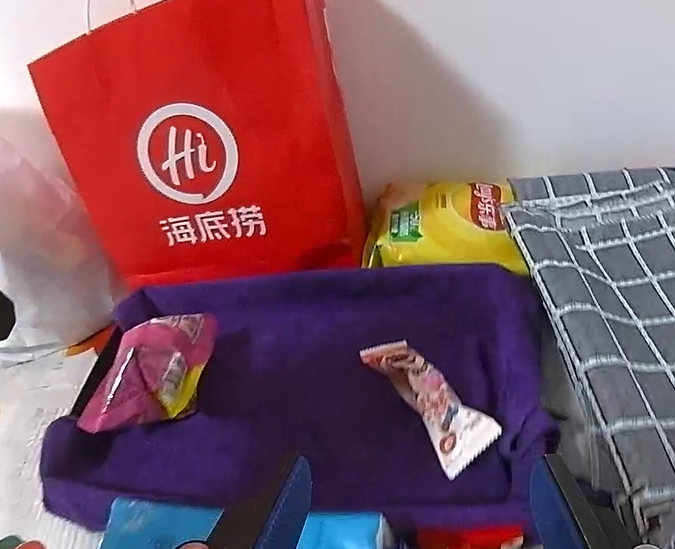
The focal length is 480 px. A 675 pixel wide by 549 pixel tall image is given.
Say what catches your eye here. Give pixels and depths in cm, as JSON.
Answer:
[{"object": "candy bar", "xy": [431, 407], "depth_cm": 27.2}]

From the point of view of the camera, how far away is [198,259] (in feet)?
1.32

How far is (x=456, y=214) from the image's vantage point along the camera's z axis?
15.73 inches

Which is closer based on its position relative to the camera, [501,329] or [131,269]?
[501,329]

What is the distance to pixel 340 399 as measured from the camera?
31.8 cm

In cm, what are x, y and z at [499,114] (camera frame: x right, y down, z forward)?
(14.5, -15.5, 41.1)

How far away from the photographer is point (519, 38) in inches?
14.32

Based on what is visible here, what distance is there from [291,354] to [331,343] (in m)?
0.03

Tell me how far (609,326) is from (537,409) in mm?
80

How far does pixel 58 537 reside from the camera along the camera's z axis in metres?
0.27

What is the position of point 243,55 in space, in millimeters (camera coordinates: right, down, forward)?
(-65, -143, 284)

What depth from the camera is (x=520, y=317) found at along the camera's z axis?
1.003ft

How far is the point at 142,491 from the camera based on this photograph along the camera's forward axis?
0.28m

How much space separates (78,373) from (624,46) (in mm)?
596

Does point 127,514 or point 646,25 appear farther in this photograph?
point 646,25

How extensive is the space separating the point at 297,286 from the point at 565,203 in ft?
0.78

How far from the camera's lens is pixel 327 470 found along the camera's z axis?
275mm

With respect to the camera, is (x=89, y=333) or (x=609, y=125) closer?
(x=609, y=125)
